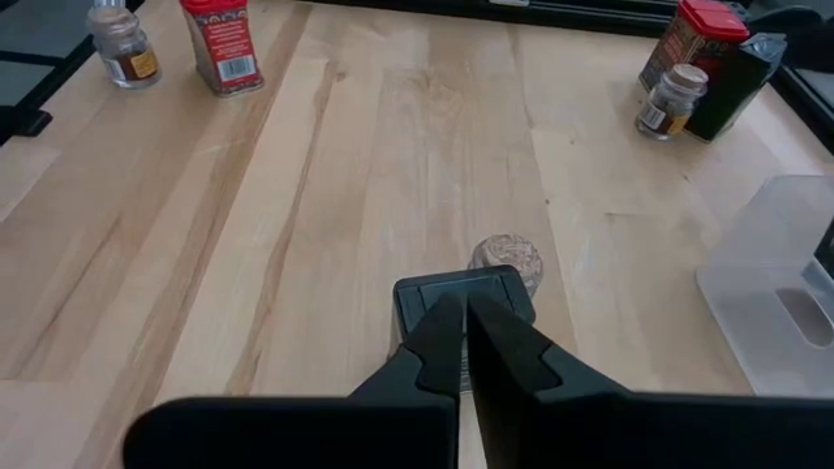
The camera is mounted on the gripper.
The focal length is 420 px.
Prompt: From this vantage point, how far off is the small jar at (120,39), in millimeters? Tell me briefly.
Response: Along the camera's viewing axis, the small jar at (120,39) is 349 mm out.

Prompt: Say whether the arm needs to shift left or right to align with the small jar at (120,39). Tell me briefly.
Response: The lateral correction needed for the small jar at (120,39) is to the left.

